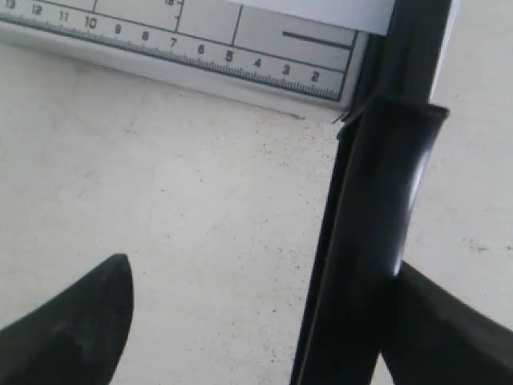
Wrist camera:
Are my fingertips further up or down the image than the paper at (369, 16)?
Down
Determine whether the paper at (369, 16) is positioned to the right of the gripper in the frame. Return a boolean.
True
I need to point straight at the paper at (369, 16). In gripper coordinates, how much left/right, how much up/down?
3.9 cm right; 7.5 cm up
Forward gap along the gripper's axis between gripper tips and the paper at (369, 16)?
3.9 cm
